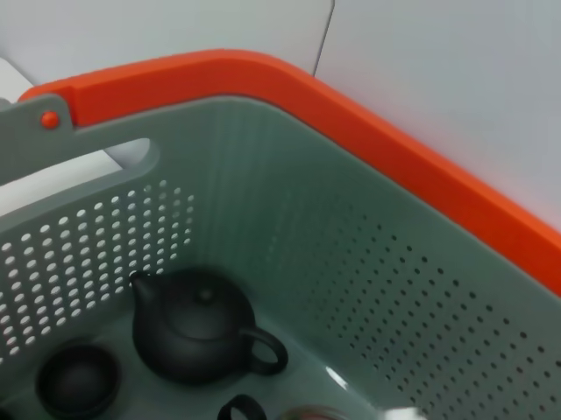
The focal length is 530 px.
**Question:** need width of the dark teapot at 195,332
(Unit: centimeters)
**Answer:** ~8.0 centimeters

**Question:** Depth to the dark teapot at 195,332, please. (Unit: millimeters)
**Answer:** ~334 millimeters

